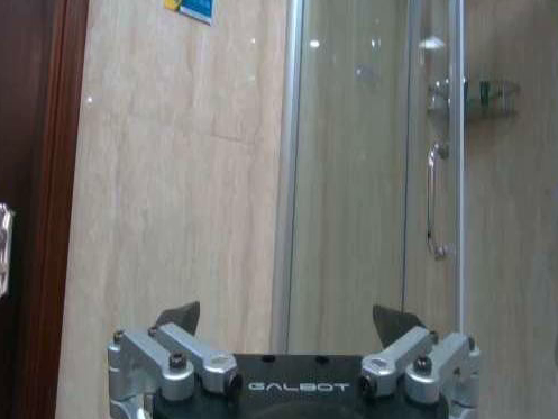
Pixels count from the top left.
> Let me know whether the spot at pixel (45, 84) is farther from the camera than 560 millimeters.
Yes
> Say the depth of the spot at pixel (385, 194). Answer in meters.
0.75 meters
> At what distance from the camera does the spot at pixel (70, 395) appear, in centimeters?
73 centimeters
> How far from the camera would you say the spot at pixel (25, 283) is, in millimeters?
745 millimeters
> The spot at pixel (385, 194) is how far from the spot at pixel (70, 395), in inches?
28 inches
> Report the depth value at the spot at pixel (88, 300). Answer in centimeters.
75 centimeters
